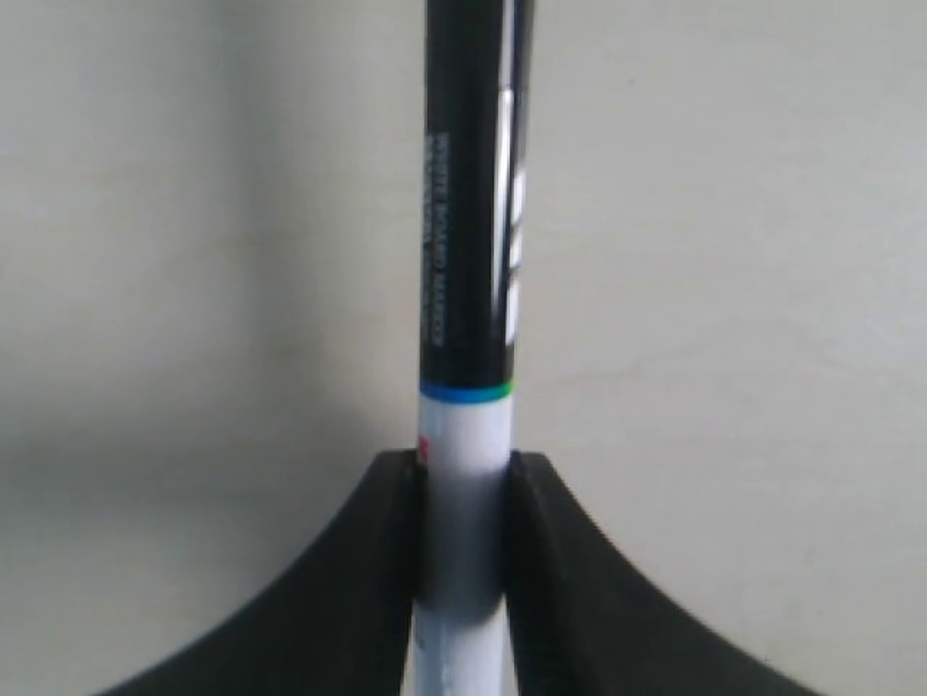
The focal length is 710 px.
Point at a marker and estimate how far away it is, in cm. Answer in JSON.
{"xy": [478, 44], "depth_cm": 8.9}
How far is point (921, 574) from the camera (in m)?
0.147
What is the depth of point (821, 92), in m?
0.124
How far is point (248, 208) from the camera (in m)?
0.122
